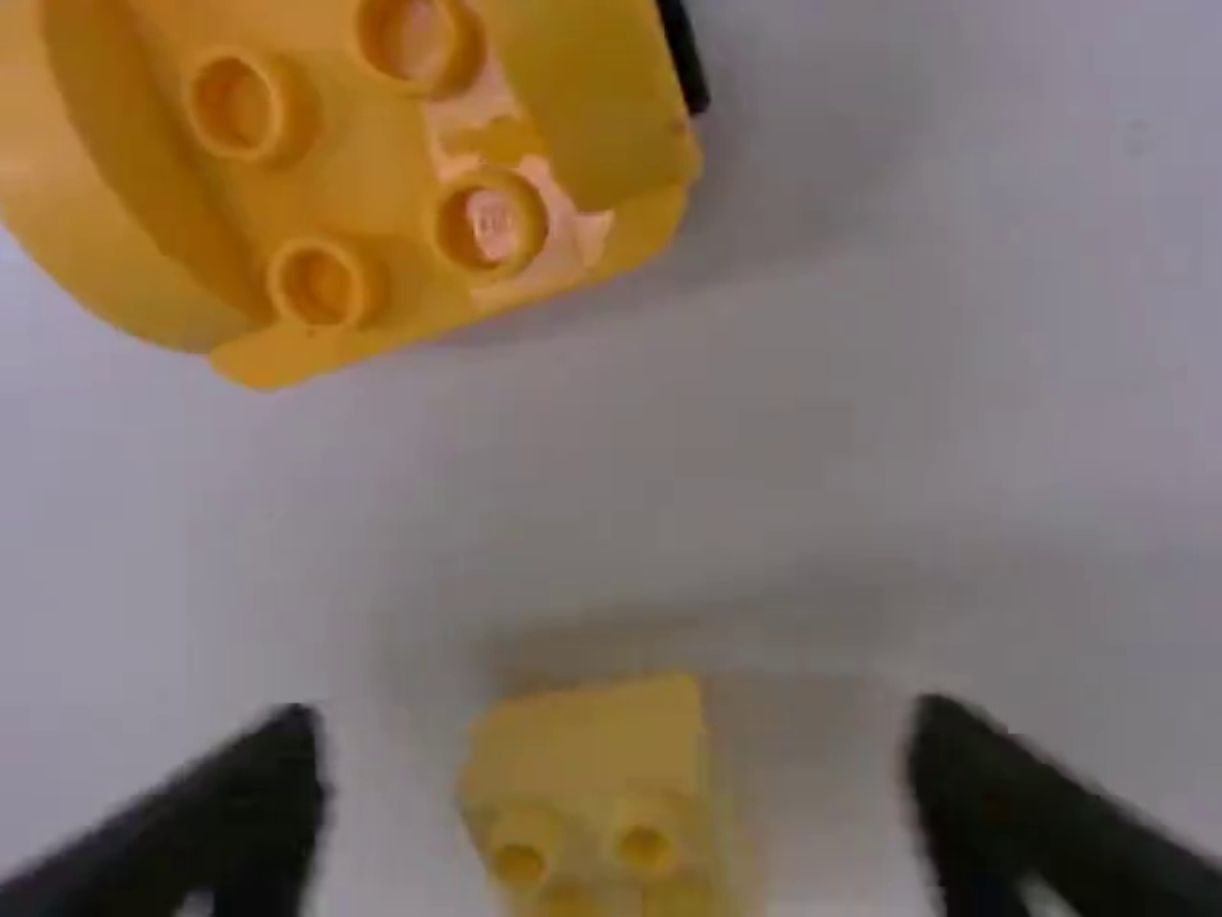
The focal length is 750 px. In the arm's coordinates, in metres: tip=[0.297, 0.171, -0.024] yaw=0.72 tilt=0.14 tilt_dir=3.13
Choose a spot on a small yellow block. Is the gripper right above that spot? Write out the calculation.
Small yellow block: at (590, 791)
Spot straight below the gripper: (618, 741)
Error right in the image ≈ -0.003 m
Error up in the image ≈ -0.003 m
Image right, in the arm's axes = (cos(yaw), sin(yaw)) = (cos(0.72), sin(0.72)) = (0.752, 0.659)
Image up, in the arm's axes = (-sin(yaw), cos(yaw)) = (-0.659, 0.752)
Move = error right × image right + error up × image up = -0.003 × (0.752, 0.659) + (-0.003) × (-0.659, 0.752) = (0.000, -0.004) m
Target = tip + move = (0.297, 0.171) + (0.000, -0.004) = (0.297, 0.167) m
Length of the move = √(0.000² + (-0.004)²) = 0.004 m
Lined up (within 0.02 m)? 0.004 < 0.02, so yes
